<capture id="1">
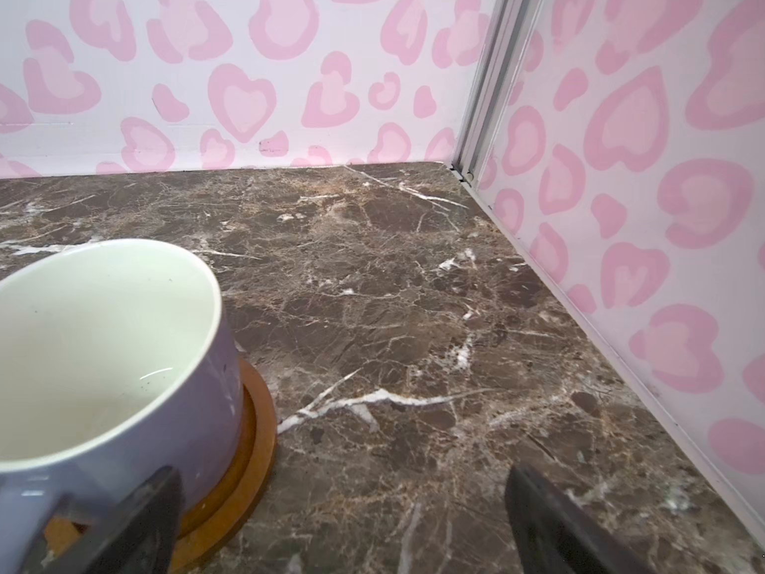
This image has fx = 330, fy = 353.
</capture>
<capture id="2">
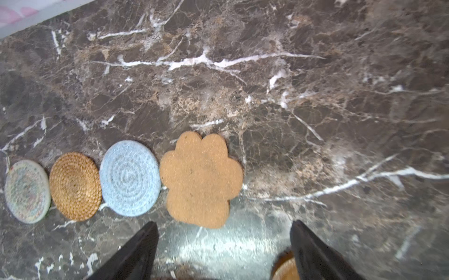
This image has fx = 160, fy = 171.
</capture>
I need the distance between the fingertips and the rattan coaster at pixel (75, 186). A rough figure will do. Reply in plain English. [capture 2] 29 centimetres, roughly.
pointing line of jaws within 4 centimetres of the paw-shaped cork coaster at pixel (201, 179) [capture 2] no
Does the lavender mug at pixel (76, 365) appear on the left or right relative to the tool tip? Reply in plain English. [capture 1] Left, as far as I can tell.
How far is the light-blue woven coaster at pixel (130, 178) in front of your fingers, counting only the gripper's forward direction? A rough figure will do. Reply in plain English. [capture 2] Around 13 centimetres to go.
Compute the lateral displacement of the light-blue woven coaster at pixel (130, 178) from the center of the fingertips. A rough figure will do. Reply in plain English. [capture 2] Probably 14 centimetres to the left.
